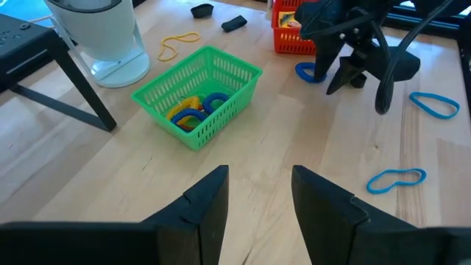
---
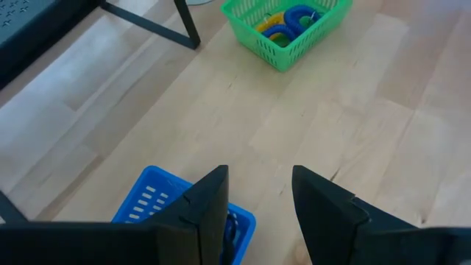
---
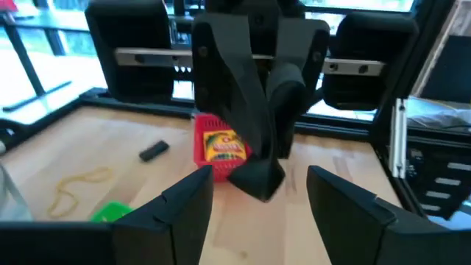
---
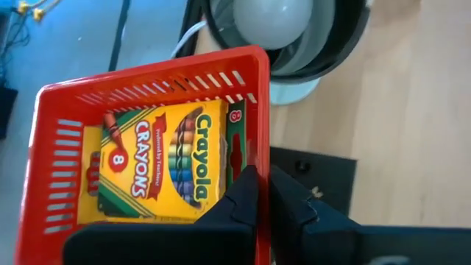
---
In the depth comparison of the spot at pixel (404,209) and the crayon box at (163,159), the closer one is the crayon box at (163,159).
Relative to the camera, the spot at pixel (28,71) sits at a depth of 2020 mm.
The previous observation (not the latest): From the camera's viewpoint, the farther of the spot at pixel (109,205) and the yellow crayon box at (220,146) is the yellow crayon box at (220,146).
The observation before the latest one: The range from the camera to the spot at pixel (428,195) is 549 mm.
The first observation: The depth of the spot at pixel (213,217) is 72 mm.
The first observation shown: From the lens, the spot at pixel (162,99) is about 352 mm away.
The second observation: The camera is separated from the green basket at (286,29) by 296 mm.
